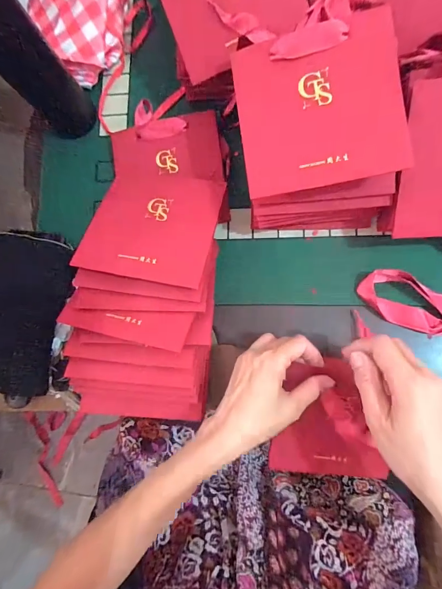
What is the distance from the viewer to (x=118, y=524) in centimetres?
29.0

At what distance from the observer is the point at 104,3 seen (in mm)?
412

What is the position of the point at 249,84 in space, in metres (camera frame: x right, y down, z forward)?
(0.026, -0.195, 0.300)

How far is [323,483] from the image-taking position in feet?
1.40

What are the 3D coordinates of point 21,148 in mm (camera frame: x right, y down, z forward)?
(-280, -205, 454)

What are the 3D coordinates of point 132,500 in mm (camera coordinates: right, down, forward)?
(-82, 192, 300)

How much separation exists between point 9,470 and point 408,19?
1.28 m

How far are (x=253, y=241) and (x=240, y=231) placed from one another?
21 mm

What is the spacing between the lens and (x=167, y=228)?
35.4 cm

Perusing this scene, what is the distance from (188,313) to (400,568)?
0.42 m

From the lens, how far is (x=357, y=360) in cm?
28.4

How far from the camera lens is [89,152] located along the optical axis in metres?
0.44

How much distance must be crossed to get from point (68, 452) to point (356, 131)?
3.242 ft

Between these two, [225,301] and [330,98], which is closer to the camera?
[330,98]

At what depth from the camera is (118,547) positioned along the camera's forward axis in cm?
29.1

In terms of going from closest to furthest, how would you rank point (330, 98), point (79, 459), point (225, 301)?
point (330, 98)
point (225, 301)
point (79, 459)

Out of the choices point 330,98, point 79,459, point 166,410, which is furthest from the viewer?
point 79,459

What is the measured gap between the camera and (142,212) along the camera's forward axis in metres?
0.37

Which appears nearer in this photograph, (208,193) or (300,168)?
(300,168)

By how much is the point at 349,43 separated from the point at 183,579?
54.3cm

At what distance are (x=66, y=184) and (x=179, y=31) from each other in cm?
23.2

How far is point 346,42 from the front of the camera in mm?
280

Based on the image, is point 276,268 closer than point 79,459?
Yes
